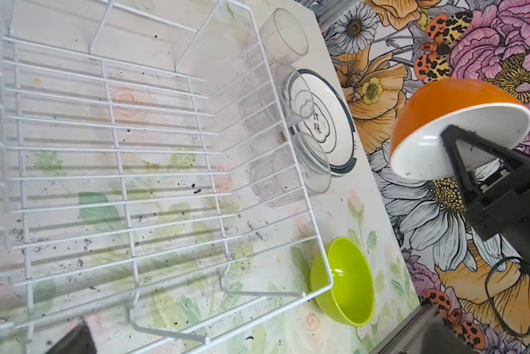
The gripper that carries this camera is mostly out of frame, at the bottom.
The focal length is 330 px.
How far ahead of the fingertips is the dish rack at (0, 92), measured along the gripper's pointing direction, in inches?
9.3 in
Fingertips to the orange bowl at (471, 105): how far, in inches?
11.2 in
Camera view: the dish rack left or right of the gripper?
left
